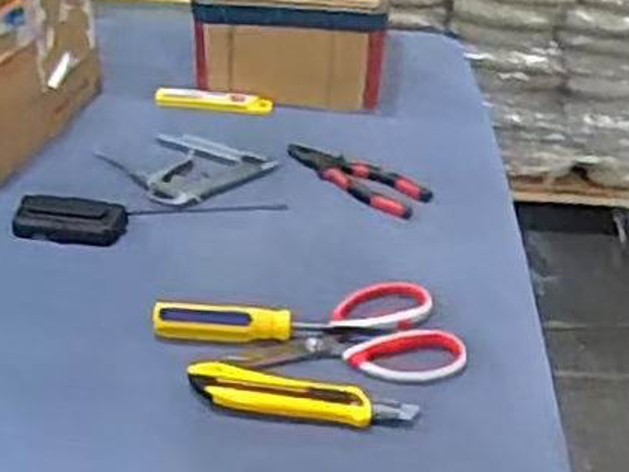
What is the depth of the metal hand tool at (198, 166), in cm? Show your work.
Edge pixels: (100, 159), (275, 159)
Actual size across the view ≈ 18.5 cm
Size in the image = 275 − 100 = 175 px
Focal length ≈ 990 px
Distance from the camera = focal length × actual size / size in the image = 990 × 18.5 / 175 = 104.7 cm
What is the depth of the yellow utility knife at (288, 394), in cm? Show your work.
Edge pixels: (186, 372), (419, 415)
Actual size across the view ≈ 18.2 cm
Size in the image = √((419 − 186)² + (415 − 372)²) = 237 px
Distance from the camera = focal length × actual size / size in the image = 990 × 18.2 / 237 = 76.0 cm
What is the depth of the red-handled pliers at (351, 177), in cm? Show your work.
Edge pixels: (288, 145), (430, 201)
Actual size across the view ≈ 15.5 cm
Size in the image = √((430 − 288)² + (201 − 145)²) = 153 px
Distance from the camera = focal length × actual size / size in the image = 990 × 15.5 / 153 = 100.3 cm
